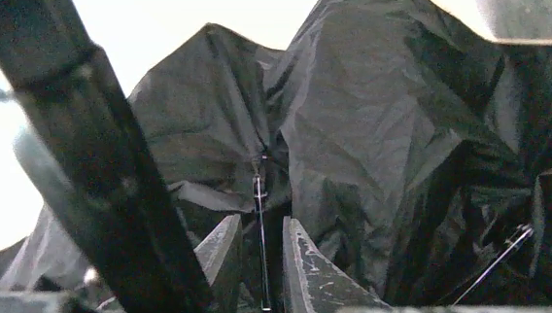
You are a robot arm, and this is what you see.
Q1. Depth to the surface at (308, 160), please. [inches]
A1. 9.7 in.

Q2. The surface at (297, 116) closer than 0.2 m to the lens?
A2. No.

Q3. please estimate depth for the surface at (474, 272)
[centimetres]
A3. 22.3 cm.

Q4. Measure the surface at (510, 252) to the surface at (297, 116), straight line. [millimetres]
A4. 142 mm.

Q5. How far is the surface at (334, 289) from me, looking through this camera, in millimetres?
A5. 82 mm.

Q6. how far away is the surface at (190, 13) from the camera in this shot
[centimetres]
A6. 48.0 cm.

